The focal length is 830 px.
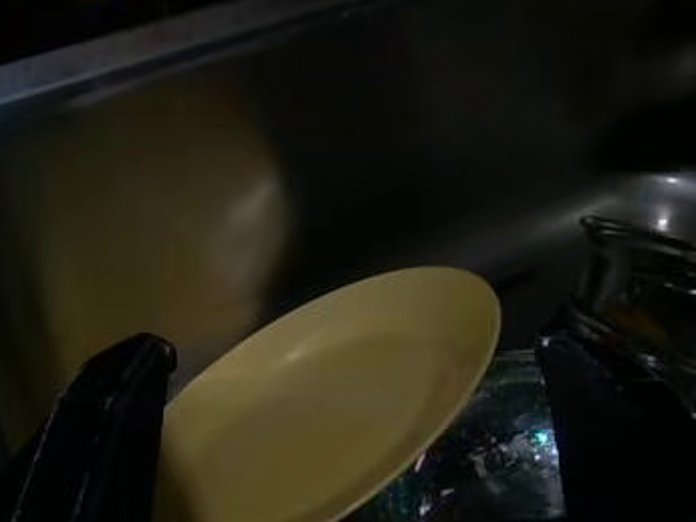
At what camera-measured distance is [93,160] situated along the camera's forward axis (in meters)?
0.374

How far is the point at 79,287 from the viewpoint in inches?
14.63

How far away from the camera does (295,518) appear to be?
13.06 inches

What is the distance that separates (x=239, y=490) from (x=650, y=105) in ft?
1.195

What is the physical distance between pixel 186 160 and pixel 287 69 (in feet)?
0.230

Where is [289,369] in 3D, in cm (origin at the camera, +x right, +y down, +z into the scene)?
(-3.0, 5.6, 42.6)

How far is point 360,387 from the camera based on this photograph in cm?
39.0

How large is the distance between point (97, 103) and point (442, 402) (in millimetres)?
206

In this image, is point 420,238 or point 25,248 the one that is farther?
point 420,238

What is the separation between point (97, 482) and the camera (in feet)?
0.250

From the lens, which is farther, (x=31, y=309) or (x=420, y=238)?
(x=420, y=238)

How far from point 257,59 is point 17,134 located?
0.405 ft

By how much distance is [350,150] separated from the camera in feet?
1.515

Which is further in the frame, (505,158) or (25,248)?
(505,158)

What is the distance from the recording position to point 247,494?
14.29 inches

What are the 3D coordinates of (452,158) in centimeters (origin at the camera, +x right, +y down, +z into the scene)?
(6.3, -6.3, 50.4)

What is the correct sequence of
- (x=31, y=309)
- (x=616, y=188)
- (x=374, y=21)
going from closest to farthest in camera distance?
(x=31, y=309) → (x=374, y=21) → (x=616, y=188)

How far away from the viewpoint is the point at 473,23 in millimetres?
467

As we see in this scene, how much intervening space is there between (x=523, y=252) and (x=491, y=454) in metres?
0.211

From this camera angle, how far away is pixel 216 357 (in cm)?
46.4

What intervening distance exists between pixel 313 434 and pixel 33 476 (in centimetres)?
30.9

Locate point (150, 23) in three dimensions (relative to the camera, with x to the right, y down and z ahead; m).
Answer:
(-0.097, -0.118, 0.399)

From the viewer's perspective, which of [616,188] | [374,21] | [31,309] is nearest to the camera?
[31,309]
